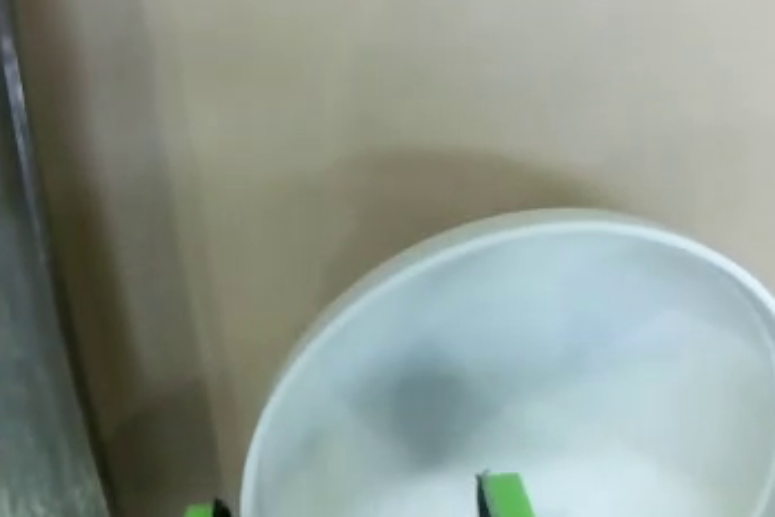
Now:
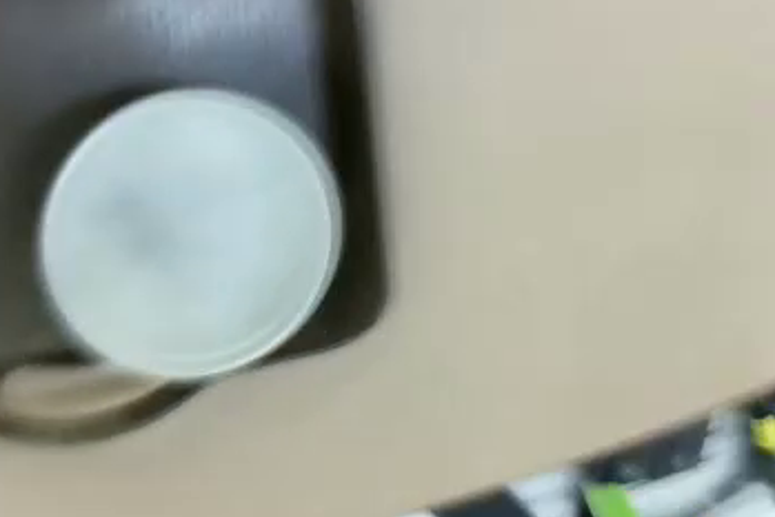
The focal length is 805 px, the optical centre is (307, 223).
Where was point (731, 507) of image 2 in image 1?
out of view
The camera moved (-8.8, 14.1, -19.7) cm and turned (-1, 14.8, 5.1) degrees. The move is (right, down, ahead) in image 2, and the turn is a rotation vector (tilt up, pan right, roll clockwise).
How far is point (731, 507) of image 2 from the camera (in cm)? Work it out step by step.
In image 1: out of view, so can't triangulate
Depth by eye ≈ 80.1 cm
